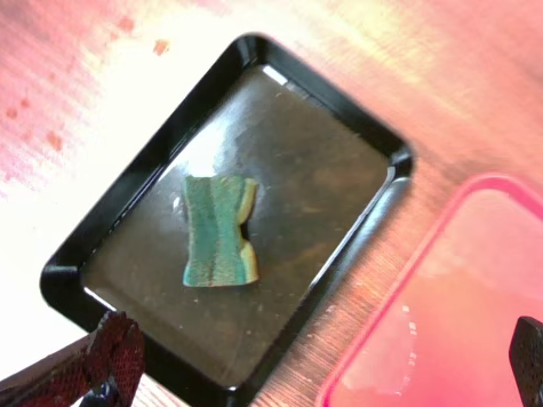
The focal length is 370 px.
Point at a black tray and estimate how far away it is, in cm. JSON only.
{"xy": [263, 125], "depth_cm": 33.9}
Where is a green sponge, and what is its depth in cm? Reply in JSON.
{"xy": [217, 196], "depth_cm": 30.1}
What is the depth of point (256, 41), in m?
0.317
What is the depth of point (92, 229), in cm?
29.5
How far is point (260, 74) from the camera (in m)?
0.343
